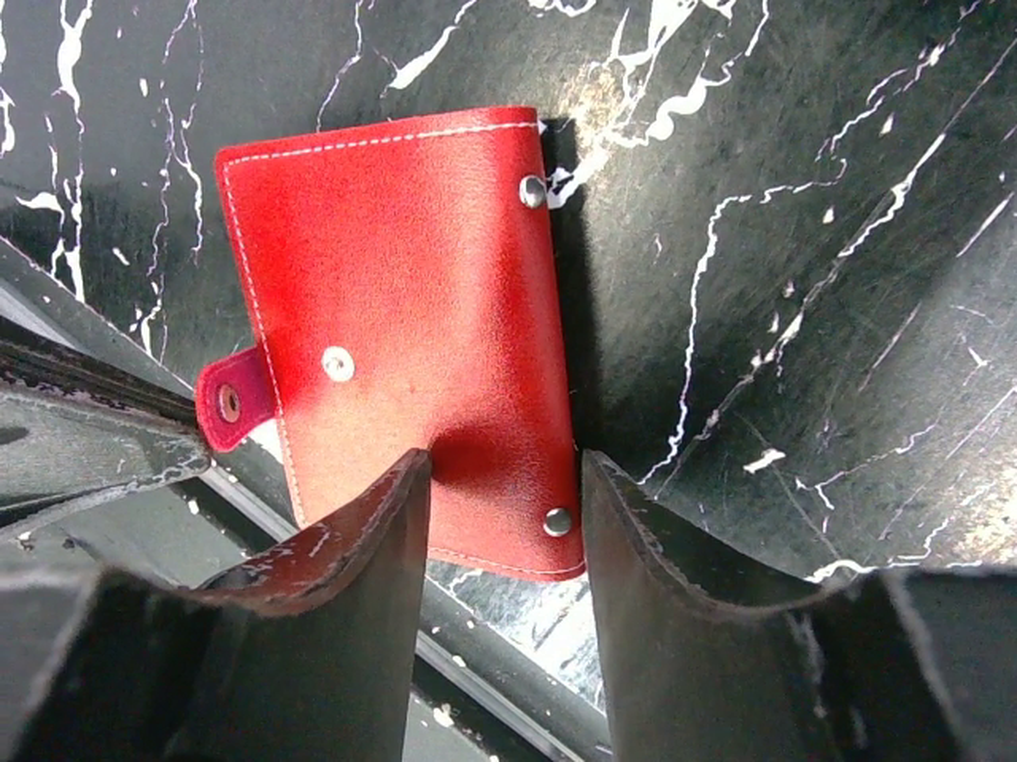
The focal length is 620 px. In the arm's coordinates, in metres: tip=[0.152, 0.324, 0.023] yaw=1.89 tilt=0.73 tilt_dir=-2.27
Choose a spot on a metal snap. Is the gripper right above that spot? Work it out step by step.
Metal snap: pixel (228, 396)
Going straight down, the gripper lands at: (507, 468)
Offset right in the image ≈ -0.061 m
Offset up in the image ≈ 0.018 m
Image right, in the arm's axes = (cos(yaw), sin(yaw)) = (cos(1.89), sin(1.89)) = (-0.314, 0.949)
Image up, in the arm's axes = (-sin(yaw), cos(yaw)) = (-0.949, -0.314)
Move = offset right * image right + offset up * image up = -0.061 * (-0.314, 0.949) + 0.018 * (-0.949, -0.314) = (0.002, -0.064) m
Target = tip + move = (0.152, 0.324) + (0.002, -0.064) = (0.154, 0.260) m
Distance to move = sqrt(0.002^2 + (-0.064)^2) = 0.064 m
Lined up (within 0.02 m)? 0.064 >= 0.02, so no
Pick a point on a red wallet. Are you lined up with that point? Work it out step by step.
Red wallet: pixel (393, 238)
Going straight down, the gripper lands at: (507, 468)
Offset right in the image ≈ -0.021 m
Offset up in the image ≈ 0.053 m
Image right, in the arm's axes = (cos(yaw), sin(yaw)) = (cos(1.89), sin(1.89)) = (-0.314, 0.949)
Image up, in the arm's axes = (-sin(yaw), cos(yaw)) = (-0.949, -0.314)
Move = offset right * image right + offset up * image up = -0.021 * (-0.314, 0.949) + 0.053 * (-0.949, -0.314) = (-0.044, -0.037) m
Target = tip + move = (0.152, 0.324) + (-0.044, -0.037) = (0.108, 0.287) m
Distance to move = sqrt((-0.044)^2 + (-0.037)^2) = 0.057 m
Lined up (within 0.02 m)? 0.057 >= 0.02, so no
